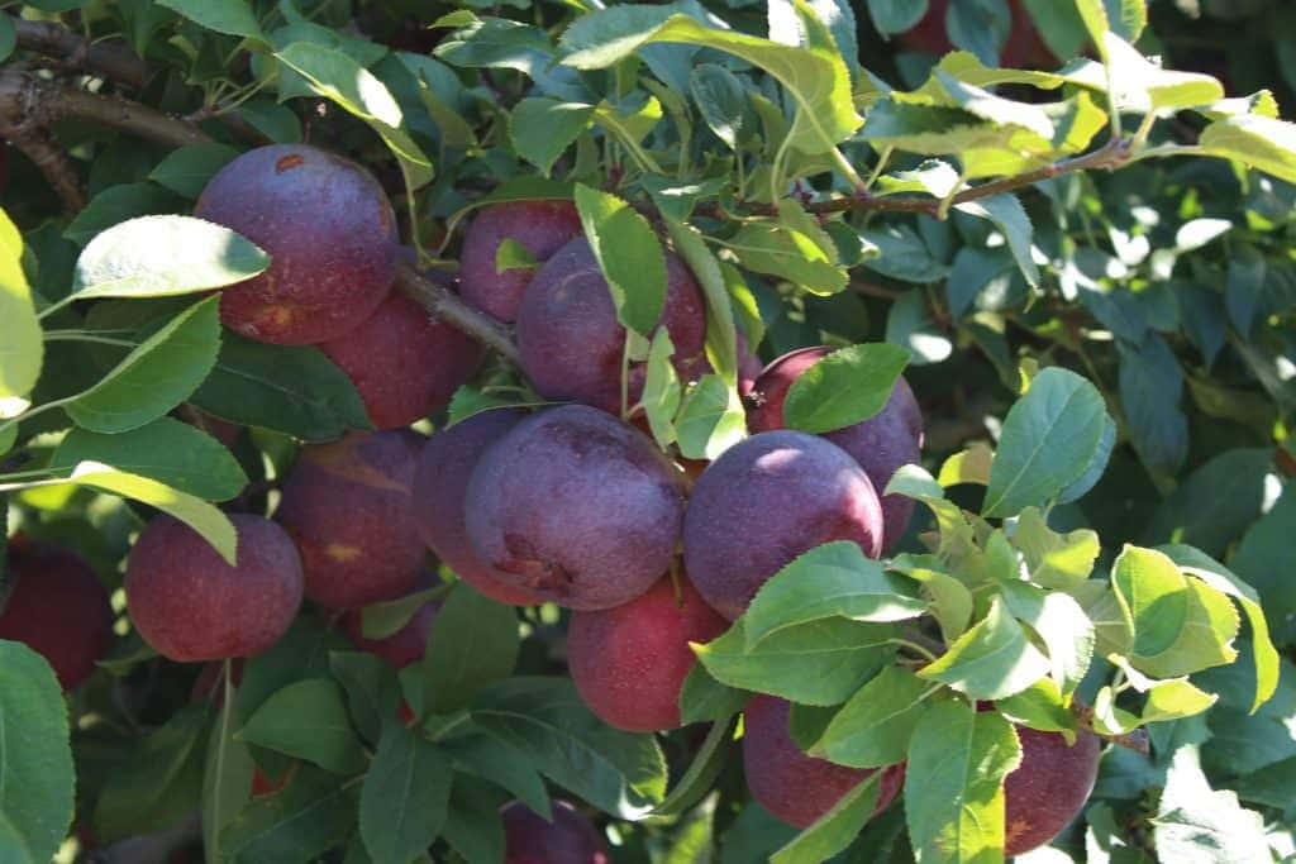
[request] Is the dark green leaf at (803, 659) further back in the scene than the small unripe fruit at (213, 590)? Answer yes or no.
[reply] No
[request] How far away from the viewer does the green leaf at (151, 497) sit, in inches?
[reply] 32 in or so.
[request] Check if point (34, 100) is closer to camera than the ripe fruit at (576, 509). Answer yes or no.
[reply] No
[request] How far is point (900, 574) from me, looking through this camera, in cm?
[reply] About 83 cm from the camera.
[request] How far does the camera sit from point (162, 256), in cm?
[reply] Roughly 86 cm from the viewpoint.
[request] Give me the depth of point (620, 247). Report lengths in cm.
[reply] 88 cm.
